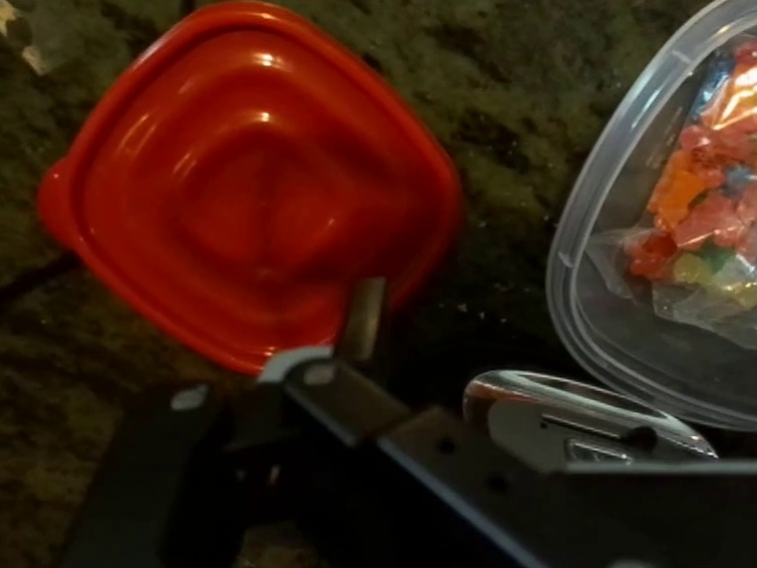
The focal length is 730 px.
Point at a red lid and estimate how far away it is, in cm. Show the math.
Location: (254, 174)
Endpoints: (113, 86), (406, 302)
Size in pixels = √((406 − 113)² + (302 − 86)²) = 364 px
Real size ≈ 15.8 cm
Distance = focal length × real size ÷ size in pixels = 730 × 15.8 ÷ 364 = 31.7 cm
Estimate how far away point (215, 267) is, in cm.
34.2
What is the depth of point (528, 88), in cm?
32.0
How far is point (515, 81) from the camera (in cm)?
31.8
